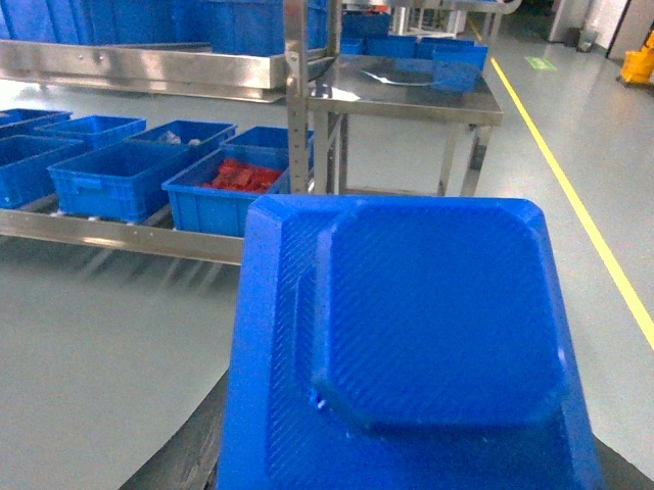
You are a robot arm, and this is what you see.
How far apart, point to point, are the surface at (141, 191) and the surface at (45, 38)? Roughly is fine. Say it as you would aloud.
Forty-nine centimetres

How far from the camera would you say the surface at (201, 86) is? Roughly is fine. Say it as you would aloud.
One hundred three centimetres

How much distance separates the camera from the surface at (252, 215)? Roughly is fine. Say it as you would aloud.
Eight centimetres

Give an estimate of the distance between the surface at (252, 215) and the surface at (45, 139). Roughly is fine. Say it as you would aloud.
Two hundred eleven centimetres

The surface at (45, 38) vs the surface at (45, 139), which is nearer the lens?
The surface at (45, 38)

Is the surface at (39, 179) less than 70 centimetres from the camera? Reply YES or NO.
NO

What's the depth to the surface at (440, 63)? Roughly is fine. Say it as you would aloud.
One hundred fifty-nine centimetres

